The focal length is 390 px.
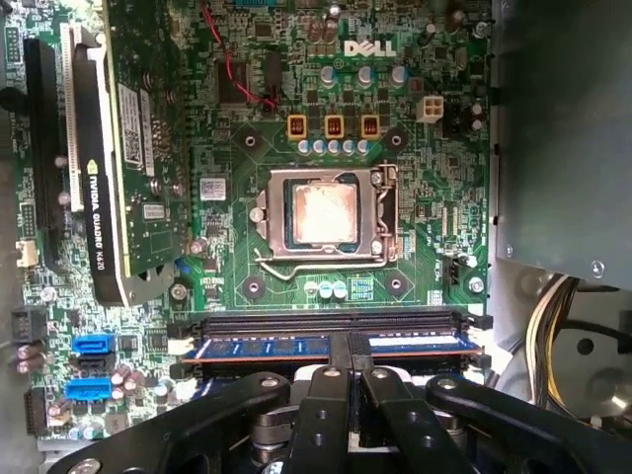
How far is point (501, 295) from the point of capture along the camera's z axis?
0.221m

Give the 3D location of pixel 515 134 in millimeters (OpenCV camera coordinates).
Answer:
(100, -54, 195)

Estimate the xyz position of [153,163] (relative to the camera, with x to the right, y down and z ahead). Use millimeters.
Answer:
(-64, -30, 152)

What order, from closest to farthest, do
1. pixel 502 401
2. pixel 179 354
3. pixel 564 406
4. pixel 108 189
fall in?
pixel 502 401 → pixel 108 189 → pixel 179 354 → pixel 564 406

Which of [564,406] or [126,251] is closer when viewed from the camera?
[126,251]

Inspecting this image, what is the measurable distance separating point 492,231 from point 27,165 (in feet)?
0.809

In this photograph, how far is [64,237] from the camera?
0.198 metres

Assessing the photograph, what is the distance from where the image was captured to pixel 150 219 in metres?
0.147

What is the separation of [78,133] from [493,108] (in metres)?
0.196

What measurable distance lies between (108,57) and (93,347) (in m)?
0.141

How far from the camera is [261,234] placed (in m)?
0.200

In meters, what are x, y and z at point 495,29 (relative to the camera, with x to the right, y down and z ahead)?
(0.094, -0.112, 0.203)

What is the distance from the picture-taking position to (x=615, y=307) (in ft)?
0.733

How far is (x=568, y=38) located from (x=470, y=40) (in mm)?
53

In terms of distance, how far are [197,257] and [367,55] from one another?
0.135m

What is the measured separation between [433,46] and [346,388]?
17.5cm

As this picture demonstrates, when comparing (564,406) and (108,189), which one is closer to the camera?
(108,189)

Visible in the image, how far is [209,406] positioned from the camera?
9.9cm

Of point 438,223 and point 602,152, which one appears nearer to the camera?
point 602,152

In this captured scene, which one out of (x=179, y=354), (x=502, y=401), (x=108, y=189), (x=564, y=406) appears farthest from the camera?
(x=564, y=406)

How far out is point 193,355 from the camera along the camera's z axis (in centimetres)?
18.4

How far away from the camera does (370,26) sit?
19.7 centimetres

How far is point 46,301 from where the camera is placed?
0.655ft
